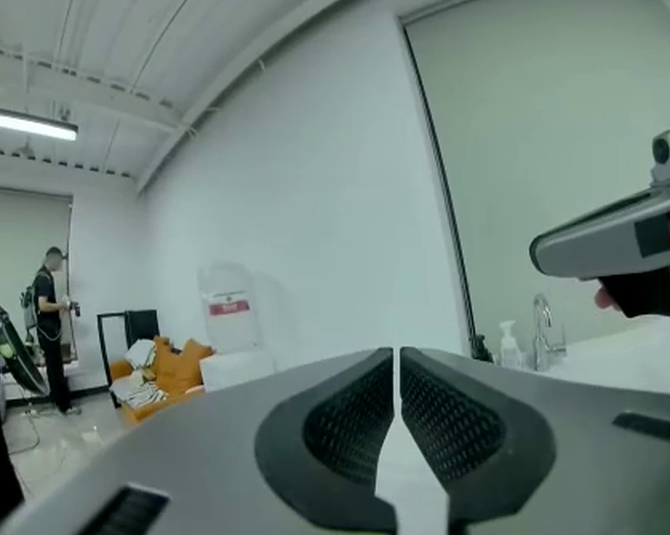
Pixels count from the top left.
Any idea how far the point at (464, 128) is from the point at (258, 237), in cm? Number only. 123.6
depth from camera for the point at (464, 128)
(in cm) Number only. 84.2
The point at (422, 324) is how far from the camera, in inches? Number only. 33.1
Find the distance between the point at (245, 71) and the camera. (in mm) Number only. 1600
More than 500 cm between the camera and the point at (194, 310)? No.
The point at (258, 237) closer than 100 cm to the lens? No.
